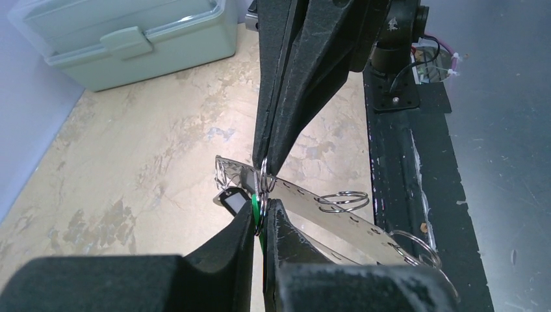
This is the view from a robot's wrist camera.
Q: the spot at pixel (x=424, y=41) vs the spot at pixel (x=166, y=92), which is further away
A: the spot at pixel (x=166, y=92)
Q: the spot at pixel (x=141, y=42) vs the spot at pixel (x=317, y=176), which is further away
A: the spot at pixel (x=141, y=42)
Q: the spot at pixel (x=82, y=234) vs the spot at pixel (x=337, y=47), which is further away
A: the spot at pixel (x=82, y=234)
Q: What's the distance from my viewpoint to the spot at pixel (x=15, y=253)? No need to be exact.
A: 50 centimeters
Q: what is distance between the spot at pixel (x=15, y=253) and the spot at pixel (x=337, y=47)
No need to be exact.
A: 66 centimeters
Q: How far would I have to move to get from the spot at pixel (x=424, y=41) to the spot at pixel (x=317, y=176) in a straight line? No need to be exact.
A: 33 centimeters
